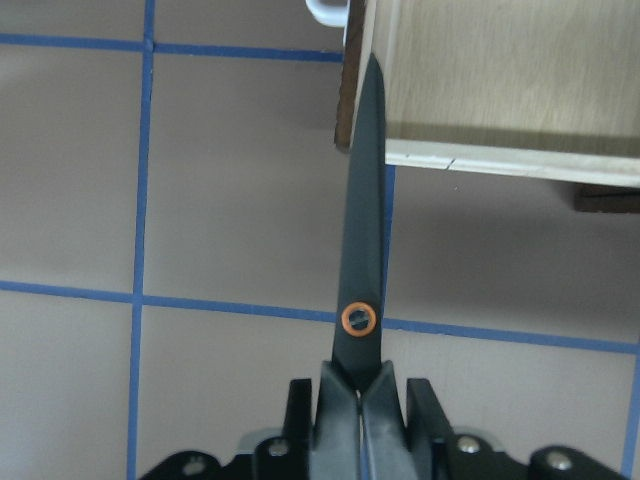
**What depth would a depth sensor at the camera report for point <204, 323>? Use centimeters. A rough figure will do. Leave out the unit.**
46

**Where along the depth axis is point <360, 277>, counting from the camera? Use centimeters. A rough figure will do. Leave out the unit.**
15

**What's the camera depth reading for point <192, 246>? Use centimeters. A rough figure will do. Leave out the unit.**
45

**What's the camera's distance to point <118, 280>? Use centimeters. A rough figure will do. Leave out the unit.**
46

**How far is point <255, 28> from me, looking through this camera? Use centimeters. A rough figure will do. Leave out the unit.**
43

